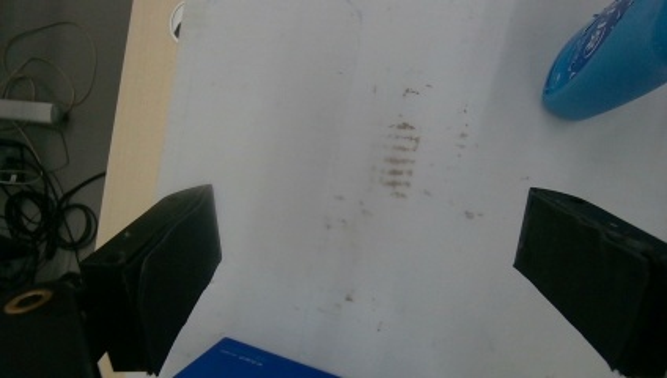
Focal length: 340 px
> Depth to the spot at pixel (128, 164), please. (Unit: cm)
roughly 41.5 cm
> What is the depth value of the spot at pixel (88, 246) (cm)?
roughly 120.5 cm
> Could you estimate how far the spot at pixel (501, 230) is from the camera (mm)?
roughly 315 mm
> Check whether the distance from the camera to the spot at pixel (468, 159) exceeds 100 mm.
yes
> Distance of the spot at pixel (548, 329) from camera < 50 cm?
yes
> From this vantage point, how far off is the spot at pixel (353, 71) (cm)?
roughly 34.0 cm
